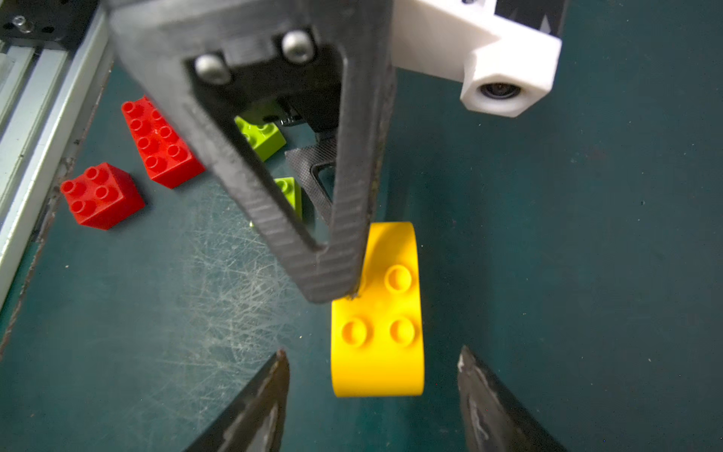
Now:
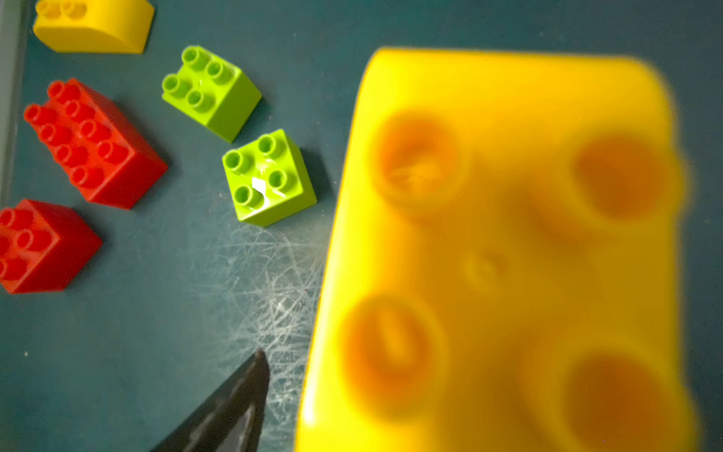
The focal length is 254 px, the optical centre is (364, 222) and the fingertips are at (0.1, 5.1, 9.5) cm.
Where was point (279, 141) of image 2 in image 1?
[289, 185]
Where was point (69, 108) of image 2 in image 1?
[155, 113]
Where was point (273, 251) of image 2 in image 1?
[264, 250]
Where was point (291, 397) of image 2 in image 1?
[248, 347]
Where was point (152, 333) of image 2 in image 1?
[164, 279]
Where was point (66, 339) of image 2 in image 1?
[99, 264]
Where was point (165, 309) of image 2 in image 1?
[178, 265]
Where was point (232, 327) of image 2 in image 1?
[222, 292]
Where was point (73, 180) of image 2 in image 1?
[146, 163]
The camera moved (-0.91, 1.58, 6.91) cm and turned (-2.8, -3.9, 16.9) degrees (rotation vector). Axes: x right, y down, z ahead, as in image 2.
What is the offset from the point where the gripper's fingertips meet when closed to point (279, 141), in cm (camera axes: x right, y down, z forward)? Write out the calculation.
Match in image 1: (289, 185)
Lens distortion: small
Corrected for the turn = (289, 185) rotated by (2.8, 3.9, -16.9) degrees = (298, 194)
Disparity in y = 194 - 141 = 53 px
Pixels from centre = 194 - 222 = -28 px
Depth = (focal length * move down - pixels from centre * move ahead) / disparity = (254 * 1.58 - (-28) * 6.91) / 53 = (401.32 - (-193.48)) / 53 = 594.8 / 53 = 11.2 cm
Right of the camera ≈ -3.8 cm
Down from the camera ≈ -3.3 cm
Offset = (right, down, depth) - fingertips = (-3.8, -3.3, 11.2) - (0.1, 5.1, 9.5) = (-3.9, -8.4, 1.7) cm
Between the fingers? no
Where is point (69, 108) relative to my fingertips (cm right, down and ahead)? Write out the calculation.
Match in image 1: (155, 113)
Lens distortion: small
Corrected for the turn = (155, 113) rotated by (2.8, 3.9, -16.9) degrees = (156, 166)
Disparity in x = 156 - 69 = 87 px
Pixels from centre = 156 - 364 = -208 px
Depth = (focal length * move right - pixels from centre * move ahead) / disparity = (254 * (-0.91) - (-208) * 6.91) / 87 = (-231.14 - (-1437.28)) / 87 = 1206.14 / 87 = 13.9 cm
Right of the camera ≈ -16.3 cm
Down from the camera ≈ -5.9 cm
Offset = (right, down, depth) - fingertips = (-16.3, -5.9, 13.9) - (0.1, 5.1, 9.5) = (-16.4, -11.0, 4.4) cm
Between the fingers? no
